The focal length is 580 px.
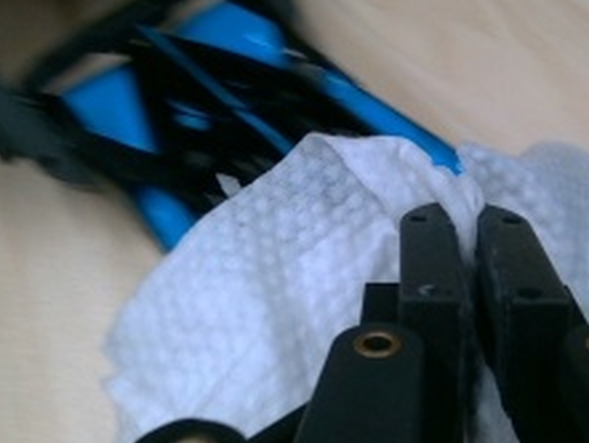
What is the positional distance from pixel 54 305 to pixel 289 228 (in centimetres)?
8.7

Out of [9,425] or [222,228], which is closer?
[222,228]

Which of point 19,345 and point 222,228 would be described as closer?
point 222,228

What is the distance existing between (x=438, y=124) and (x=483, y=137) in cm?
1.4

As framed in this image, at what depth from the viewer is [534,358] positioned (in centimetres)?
6.8

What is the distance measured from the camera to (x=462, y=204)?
0.301 feet

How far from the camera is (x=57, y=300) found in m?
0.160

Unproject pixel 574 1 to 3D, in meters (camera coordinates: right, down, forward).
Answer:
(0.095, -0.075, 0.181)

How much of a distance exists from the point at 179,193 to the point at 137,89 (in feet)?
0.112

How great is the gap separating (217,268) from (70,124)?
73mm

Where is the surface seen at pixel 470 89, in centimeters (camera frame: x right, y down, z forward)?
(5.4, -4.0, 17.0)

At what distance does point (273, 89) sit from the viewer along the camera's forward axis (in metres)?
0.148

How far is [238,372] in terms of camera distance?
9.5cm

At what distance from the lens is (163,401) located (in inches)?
3.99

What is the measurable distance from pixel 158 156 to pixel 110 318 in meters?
0.042

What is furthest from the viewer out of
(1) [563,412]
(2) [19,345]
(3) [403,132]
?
(2) [19,345]

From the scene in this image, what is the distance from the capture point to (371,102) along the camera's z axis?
143 mm

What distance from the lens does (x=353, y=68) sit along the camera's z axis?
184mm

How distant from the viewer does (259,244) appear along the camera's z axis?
99mm

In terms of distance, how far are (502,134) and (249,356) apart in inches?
4.03

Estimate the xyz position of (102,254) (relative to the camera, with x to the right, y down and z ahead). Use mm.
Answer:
(-49, 9, 165)

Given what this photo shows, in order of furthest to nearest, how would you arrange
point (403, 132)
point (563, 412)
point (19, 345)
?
point (19, 345) > point (403, 132) > point (563, 412)
